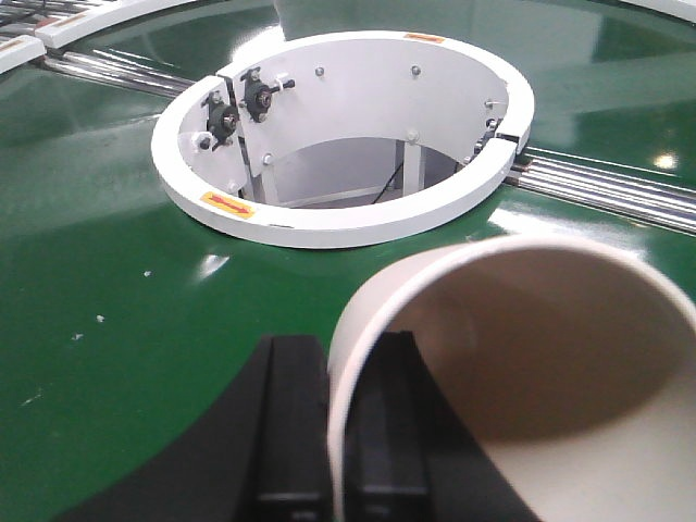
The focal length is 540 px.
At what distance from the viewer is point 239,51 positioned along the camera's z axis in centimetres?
118.8

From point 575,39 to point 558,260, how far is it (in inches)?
45.61

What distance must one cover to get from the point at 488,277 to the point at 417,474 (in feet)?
0.311

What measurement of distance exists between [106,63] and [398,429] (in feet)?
4.180

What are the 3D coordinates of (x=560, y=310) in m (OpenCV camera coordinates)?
(0.059, 0.019, 0.143)

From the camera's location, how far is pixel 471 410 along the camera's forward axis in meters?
0.183

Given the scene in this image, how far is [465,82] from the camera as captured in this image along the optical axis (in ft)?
3.318

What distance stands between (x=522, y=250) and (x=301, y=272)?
533 millimetres

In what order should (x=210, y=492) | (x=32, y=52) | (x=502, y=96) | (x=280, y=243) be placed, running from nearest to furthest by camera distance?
(x=210, y=492) < (x=280, y=243) < (x=502, y=96) < (x=32, y=52)

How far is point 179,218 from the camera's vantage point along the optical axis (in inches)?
29.32

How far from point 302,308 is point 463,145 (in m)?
0.587

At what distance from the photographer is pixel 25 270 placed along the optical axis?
685 millimetres

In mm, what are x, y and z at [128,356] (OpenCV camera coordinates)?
(-219, 124, 570)

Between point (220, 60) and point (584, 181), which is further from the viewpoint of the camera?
point (220, 60)

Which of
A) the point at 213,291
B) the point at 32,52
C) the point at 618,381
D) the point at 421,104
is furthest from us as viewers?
the point at 32,52

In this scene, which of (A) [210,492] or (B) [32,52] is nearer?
(A) [210,492]

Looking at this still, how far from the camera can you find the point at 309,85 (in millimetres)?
1133

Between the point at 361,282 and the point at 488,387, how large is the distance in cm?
44.9

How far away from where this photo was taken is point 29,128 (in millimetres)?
979

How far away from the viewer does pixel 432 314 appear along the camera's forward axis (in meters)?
0.192

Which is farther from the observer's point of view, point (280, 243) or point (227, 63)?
point (227, 63)

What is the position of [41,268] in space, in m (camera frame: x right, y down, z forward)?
(-0.372, 0.038, 0.684)

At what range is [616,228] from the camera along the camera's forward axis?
2.199ft
